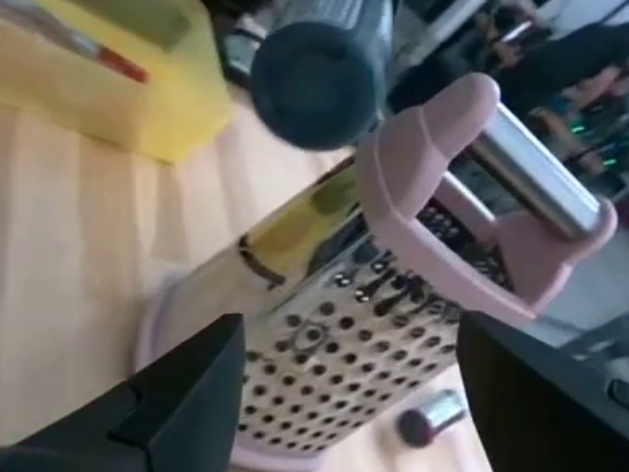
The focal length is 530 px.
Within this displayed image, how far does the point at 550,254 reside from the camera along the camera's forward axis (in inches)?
10.46

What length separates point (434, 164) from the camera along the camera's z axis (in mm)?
216

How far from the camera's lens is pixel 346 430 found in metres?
0.323

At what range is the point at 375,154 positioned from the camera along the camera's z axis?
235 mm

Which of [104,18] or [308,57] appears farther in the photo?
[104,18]

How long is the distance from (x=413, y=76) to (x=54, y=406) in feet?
12.752

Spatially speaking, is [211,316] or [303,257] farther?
[211,316]

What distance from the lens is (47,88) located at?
37.1 centimetres

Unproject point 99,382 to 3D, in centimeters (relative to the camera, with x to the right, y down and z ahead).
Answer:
(-12.6, 8.6, 30.5)

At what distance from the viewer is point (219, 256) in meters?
0.329

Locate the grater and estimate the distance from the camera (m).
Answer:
[341,345], 0.262 m

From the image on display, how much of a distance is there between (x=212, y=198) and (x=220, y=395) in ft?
1.325

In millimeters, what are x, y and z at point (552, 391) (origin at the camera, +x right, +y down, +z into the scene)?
(33, 21, 72)

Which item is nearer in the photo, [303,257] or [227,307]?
[303,257]

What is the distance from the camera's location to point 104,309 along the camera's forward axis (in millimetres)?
336

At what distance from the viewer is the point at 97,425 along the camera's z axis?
0.063 metres

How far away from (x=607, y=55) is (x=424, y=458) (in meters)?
2.961

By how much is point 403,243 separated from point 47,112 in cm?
30.3
